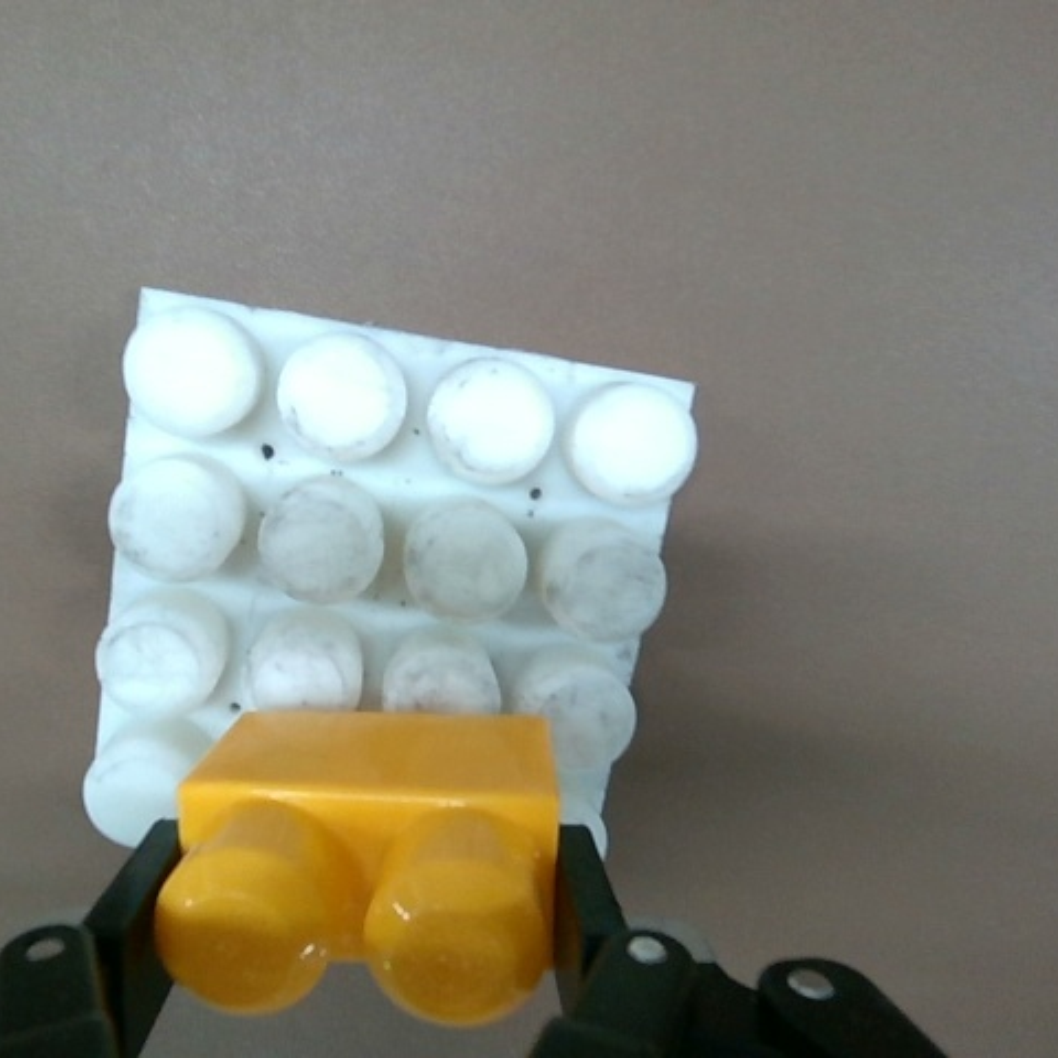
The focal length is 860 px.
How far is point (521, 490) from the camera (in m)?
0.197
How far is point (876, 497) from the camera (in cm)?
21.1
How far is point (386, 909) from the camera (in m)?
0.121
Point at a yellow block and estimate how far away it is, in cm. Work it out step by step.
Location: (386, 838)
Edges: (180, 862), (553, 872)
Apparent span = √((553 - 180)² + (872 - 862)²) = 373 px
Real span ≈ 5.7 cm
Depth = focal length × real span / apparent span = 860 × 5.7 / 373 = 13.1 cm
